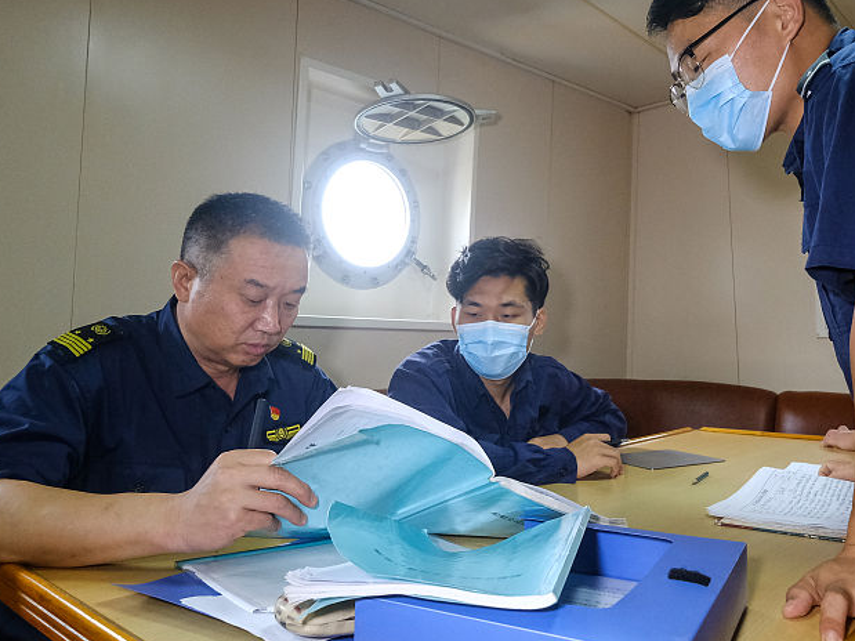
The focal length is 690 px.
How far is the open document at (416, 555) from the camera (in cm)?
64.8
